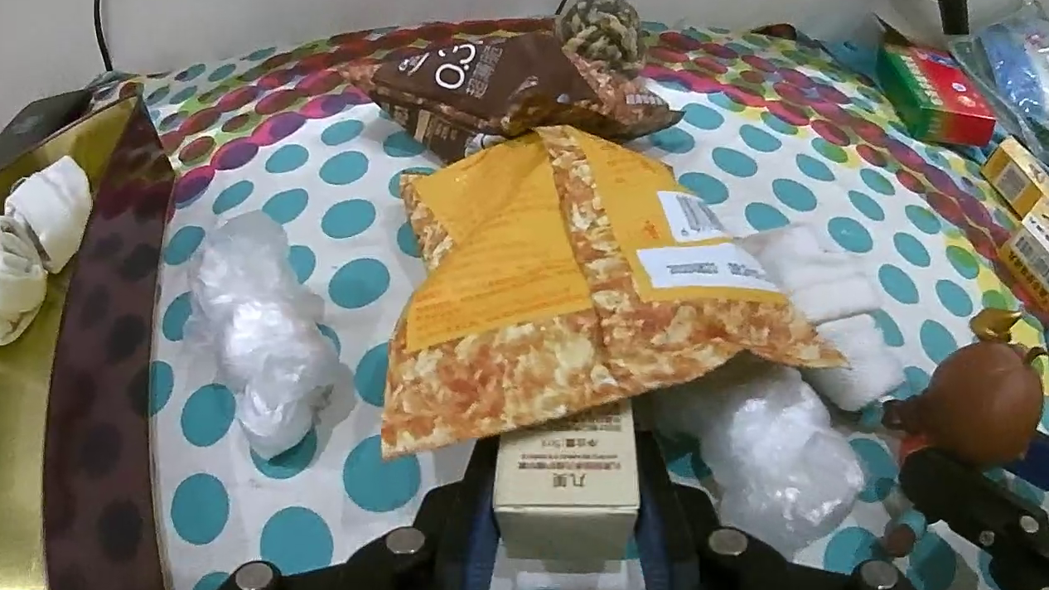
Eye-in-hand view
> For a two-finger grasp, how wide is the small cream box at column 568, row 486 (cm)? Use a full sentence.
The estimated width of the small cream box at column 568, row 486 is 2.8 centimeters.
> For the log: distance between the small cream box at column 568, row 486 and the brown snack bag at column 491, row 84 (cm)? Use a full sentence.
The direct distance between the small cream box at column 568, row 486 and the brown snack bag at column 491, row 84 works out to 16.6 centimeters.
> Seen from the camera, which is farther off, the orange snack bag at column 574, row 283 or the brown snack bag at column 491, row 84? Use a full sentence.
Of the pair the orange snack bag at column 574, row 283 and the brown snack bag at column 491, row 84, the one farther out is the brown snack bag.
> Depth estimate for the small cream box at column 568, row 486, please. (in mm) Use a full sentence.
Relative to the camera, the small cream box at column 568, row 486 sits at a depth of 94 millimeters.
